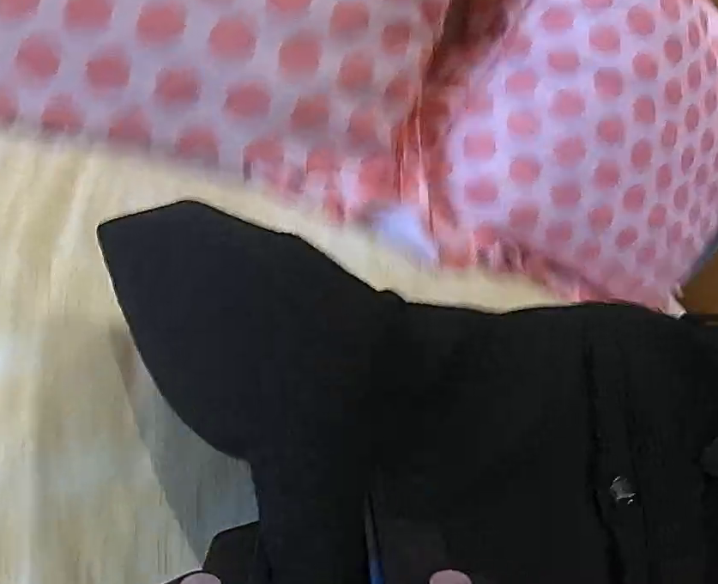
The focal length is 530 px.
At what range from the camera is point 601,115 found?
40.7 cm

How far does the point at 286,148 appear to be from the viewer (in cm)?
34.2

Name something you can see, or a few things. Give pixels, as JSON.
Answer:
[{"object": "black pants", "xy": [465, 392]}]

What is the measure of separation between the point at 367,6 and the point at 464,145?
16.1 centimetres

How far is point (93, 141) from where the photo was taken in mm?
291

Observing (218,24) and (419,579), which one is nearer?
(419,579)

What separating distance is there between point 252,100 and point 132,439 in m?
0.221

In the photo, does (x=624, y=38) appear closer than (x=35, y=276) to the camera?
No

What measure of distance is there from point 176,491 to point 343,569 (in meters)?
0.108

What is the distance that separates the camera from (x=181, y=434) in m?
0.196

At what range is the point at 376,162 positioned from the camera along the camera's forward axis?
382 mm

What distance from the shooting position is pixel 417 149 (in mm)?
422

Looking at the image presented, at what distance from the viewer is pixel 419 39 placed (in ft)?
1.191

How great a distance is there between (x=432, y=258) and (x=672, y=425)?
22.0 centimetres

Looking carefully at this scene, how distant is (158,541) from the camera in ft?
0.524

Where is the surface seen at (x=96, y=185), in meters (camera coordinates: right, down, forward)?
(-0.148, -0.065, 0.273)

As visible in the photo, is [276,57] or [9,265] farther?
[276,57]

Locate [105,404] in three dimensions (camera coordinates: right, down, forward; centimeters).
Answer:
(-9.9, 4.2, 18.7)
